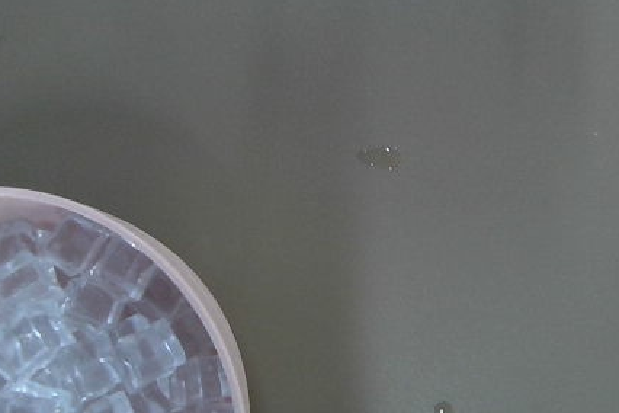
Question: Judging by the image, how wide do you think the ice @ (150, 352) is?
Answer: Approximately 25 mm.

